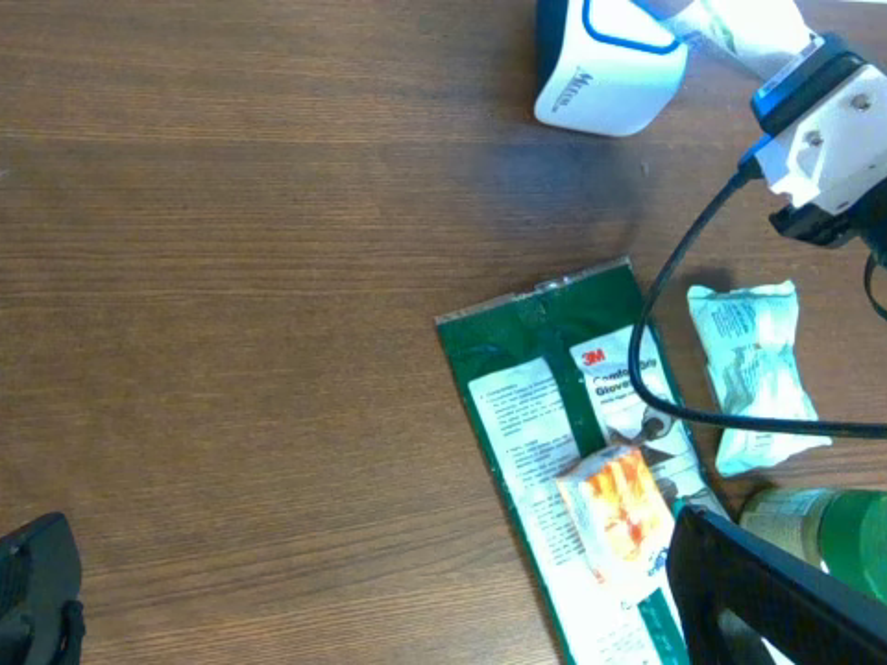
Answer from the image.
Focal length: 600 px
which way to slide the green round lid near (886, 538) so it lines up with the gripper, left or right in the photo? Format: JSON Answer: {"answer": "left"}
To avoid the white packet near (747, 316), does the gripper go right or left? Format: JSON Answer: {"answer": "left"}
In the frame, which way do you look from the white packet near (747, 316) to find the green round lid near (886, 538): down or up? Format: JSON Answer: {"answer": "down"}
